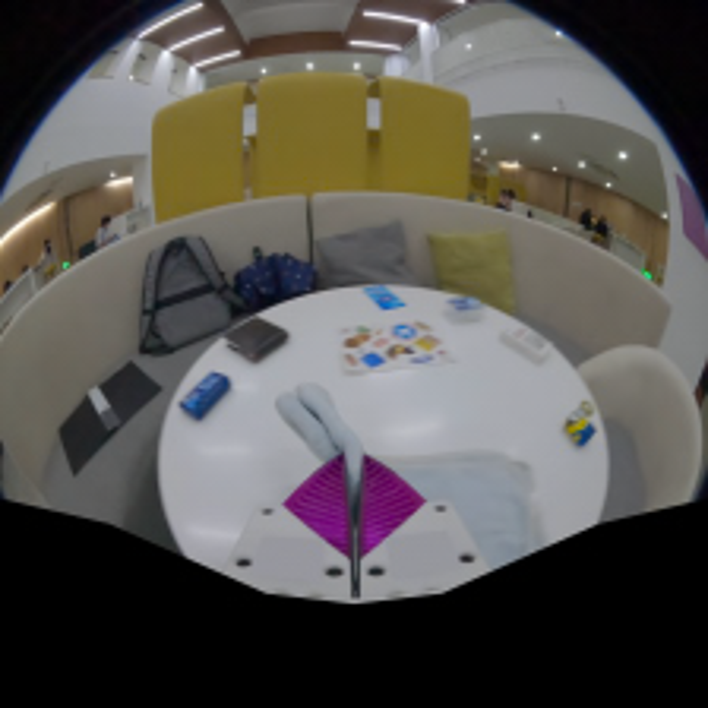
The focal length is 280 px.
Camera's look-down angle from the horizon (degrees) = 38
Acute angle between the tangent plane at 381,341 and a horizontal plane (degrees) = 1
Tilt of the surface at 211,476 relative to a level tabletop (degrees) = 0
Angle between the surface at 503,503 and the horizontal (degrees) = 1
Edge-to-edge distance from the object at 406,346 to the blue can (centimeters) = 20
